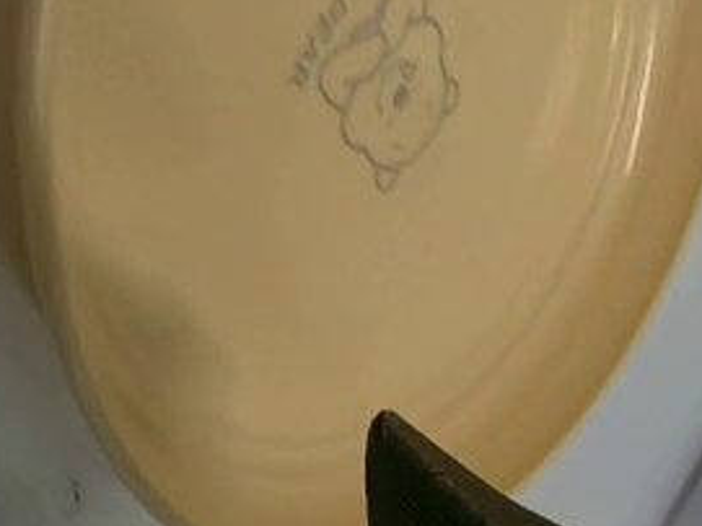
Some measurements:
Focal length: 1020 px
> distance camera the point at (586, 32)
about 263 millimeters
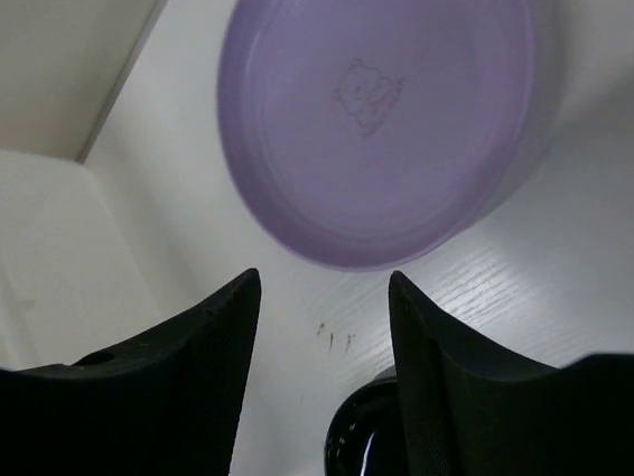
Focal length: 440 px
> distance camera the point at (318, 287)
about 294 millimeters
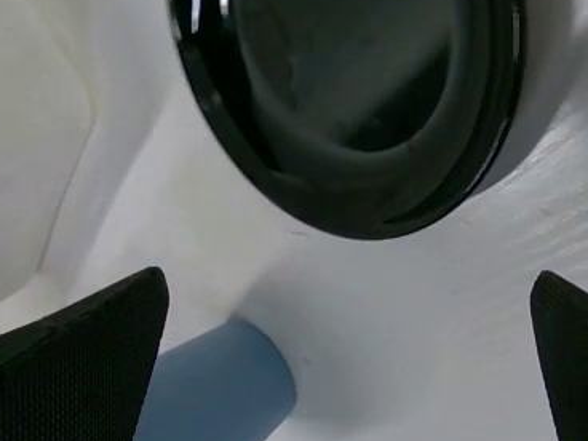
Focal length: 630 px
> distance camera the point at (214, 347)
about 317 millimeters
